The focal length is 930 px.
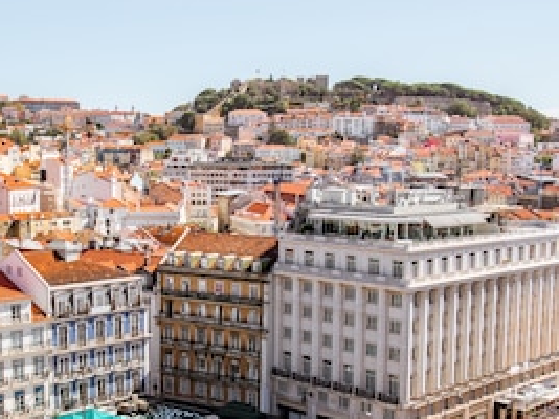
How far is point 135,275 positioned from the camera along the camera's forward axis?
7520cm

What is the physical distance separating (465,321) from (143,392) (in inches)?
1069

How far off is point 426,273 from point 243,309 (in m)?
15.4

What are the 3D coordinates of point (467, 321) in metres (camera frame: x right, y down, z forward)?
(14.50, 8.73, 72.92)

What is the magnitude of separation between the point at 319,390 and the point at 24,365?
878 inches

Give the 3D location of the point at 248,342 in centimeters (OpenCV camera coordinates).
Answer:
(-255, 1076, 7481)

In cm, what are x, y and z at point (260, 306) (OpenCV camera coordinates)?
(-153, 783, 7442)

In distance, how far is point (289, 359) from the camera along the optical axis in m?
73.5

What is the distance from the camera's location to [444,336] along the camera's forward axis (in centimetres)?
7053

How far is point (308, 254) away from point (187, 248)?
38.9ft

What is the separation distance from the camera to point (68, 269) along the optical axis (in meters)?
72.0

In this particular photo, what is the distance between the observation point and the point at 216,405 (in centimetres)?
7576

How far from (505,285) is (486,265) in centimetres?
337

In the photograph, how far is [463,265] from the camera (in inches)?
2845

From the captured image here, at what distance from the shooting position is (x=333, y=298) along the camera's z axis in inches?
2789

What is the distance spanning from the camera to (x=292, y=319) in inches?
2887

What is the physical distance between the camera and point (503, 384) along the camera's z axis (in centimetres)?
7774

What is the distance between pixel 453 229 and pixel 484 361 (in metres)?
11.3
